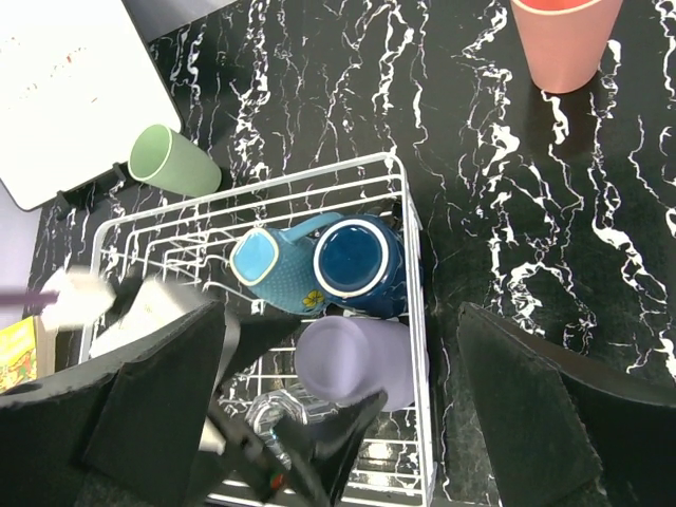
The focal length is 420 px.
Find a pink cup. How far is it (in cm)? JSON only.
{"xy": [564, 34], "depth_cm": 32.3}
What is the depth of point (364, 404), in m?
0.252
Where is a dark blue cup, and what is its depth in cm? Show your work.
Location: (357, 261)
Edge pixels: (360, 216), (360, 310)
Apparent span = 310 - 216 = 94 px
Actual span ≈ 8.2 cm
Distance from the camera = focal length × actual span / apparent span = 420 × 8.2 / 94 = 36.6 cm
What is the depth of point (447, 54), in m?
0.480
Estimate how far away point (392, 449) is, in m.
0.410
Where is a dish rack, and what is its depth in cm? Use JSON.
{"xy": [182, 242], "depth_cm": 60.5}
